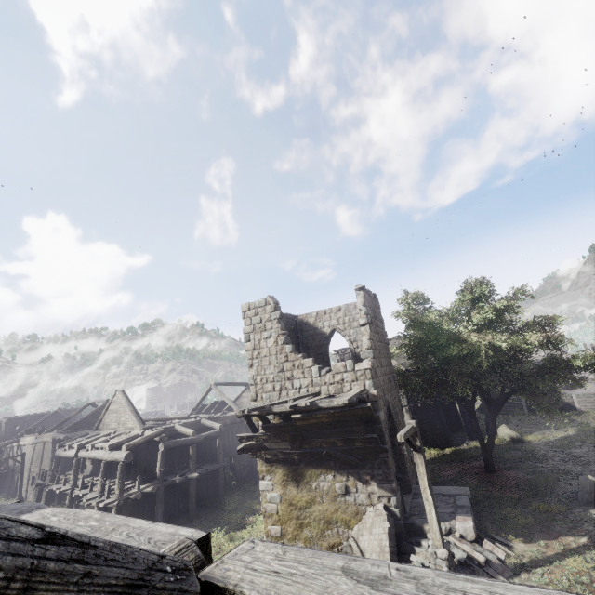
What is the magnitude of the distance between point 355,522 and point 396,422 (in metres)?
4.50

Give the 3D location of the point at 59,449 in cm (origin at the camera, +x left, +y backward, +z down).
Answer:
(1902, -2373, 1213)

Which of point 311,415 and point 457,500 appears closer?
point 311,415

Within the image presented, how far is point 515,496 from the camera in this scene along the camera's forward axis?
44.8 feet

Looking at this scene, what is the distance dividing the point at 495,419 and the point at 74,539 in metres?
21.3

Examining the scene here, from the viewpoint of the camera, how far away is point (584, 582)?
812 cm

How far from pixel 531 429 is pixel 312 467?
23769 mm

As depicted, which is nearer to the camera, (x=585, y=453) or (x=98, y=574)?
(x=98, y=574)

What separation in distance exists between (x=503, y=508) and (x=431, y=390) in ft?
20.5

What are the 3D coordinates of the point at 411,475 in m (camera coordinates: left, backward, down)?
(-5.57, -14.55, 8.71)

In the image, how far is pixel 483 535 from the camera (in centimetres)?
1120

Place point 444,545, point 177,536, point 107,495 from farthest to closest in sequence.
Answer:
point 107,495
point 444,545
point 177,536

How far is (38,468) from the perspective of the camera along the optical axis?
97.1 ft

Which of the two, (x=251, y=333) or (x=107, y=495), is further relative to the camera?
(x=107, y=495)

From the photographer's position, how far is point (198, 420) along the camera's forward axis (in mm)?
24094

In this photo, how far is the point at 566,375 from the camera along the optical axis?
16141mm

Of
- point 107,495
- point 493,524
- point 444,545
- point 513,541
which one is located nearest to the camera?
point 444,545

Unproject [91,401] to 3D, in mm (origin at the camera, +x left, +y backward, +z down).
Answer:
(24962, -36062, 12566)

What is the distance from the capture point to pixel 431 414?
80.9ft

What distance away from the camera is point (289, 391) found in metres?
13.6

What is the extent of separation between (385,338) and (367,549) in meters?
9.62

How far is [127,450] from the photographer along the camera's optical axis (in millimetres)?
17922

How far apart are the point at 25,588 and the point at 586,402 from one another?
4245 centimetres
